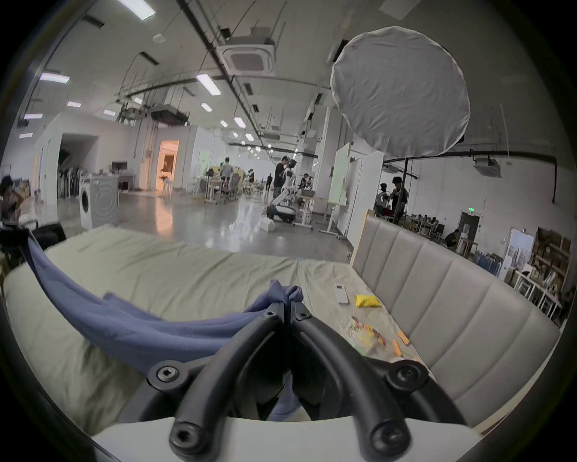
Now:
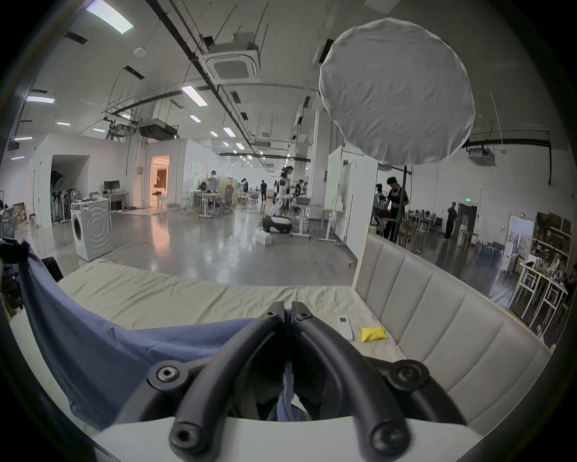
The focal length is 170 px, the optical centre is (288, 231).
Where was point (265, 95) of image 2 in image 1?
[278, 89]
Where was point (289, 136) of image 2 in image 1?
[298, 131]
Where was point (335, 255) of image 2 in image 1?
[336, 247]
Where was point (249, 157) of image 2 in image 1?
[257, 149]
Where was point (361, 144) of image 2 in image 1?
[366, 136]
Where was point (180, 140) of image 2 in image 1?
[190, 128]
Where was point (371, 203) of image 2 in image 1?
[374, 198]
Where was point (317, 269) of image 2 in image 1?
[316, 257]
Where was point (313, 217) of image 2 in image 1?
[316, 211]
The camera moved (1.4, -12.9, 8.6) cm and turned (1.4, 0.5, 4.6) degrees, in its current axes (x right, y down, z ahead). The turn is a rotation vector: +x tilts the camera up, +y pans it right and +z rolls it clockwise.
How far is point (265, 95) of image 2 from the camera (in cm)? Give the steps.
Same point in image 1: (278, 89)
Lens distortion: too large to triangulate
Depth by eye ≈ 521.1 cm
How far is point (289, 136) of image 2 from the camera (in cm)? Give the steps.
Same point in image 1: (298, 131)
Lens distortion: too large to triangulate
Depth by eye ≈ 709.2 cm
